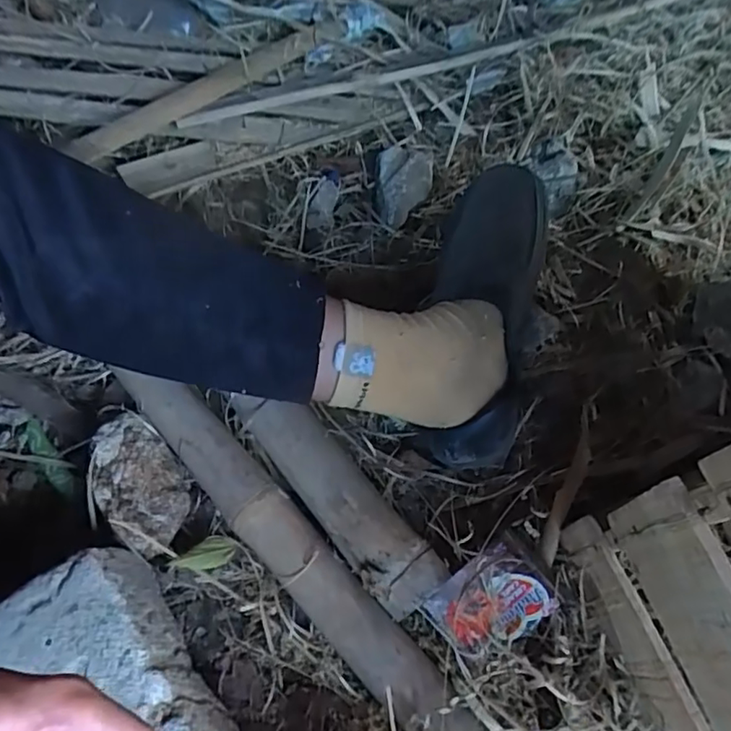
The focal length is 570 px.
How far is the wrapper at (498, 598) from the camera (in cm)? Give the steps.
Endpoints: (447, 641), (536, 566)
Actual span ≈ 8.7 cm
Span in the image = √((536 - 447)² + (641 - 566)²) = 116 px
Depth = focal length · actual span / span in the image = 570 · 8.7 / 116 = 42.8 cm
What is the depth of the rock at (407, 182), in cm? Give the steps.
Endpoints: (395, 145), (395, 230)
Actual span ≈ 9.2 cm
Span in the image = 230 - 145 = 85 px
Depth = focal length · actual span / span in the image = 570 · 9.2 / 85 = 61.7 cm
